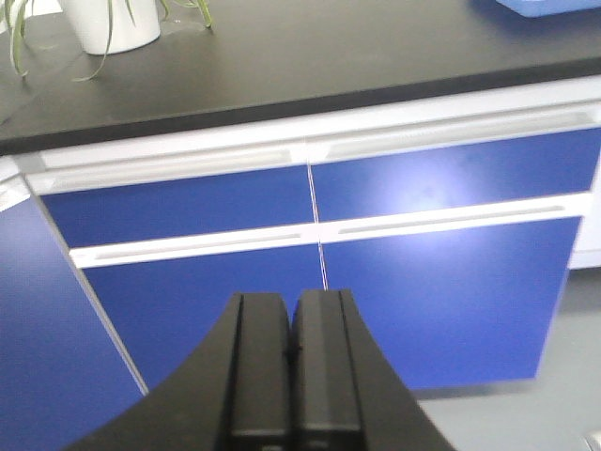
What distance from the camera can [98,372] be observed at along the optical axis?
0.856m

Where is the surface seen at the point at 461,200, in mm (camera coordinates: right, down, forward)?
(243, -8, 659)

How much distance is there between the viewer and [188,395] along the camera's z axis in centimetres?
7.6

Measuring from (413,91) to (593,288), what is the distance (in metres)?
0.981

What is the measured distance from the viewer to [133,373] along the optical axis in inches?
36.13

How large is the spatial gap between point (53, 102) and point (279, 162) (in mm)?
323

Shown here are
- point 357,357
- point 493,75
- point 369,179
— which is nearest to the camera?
point 357,357

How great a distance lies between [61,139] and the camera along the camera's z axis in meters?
0.580

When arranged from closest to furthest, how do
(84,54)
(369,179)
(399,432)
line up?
(399,432) < (369,179) < (84,54)

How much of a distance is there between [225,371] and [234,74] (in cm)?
58.7

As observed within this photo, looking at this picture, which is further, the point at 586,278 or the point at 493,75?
the point at 586,278

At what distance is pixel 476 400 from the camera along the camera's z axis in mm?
1018

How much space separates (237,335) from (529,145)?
0.608 metres

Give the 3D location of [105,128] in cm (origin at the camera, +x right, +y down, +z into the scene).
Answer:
(-22.5, -9.5, 56.6)

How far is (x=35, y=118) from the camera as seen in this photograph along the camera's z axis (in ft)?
2.003

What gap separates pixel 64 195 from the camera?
66.0 centimetres

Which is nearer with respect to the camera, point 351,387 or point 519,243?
point 351,387

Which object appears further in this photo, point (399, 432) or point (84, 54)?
point (84, 54)

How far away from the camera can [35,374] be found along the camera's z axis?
30.11 inches

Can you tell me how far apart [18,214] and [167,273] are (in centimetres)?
22.9

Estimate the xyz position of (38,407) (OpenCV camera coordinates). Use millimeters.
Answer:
(-429, 344, 794)

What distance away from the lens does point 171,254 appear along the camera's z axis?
0.725 meters

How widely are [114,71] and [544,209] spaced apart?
2.195 feet
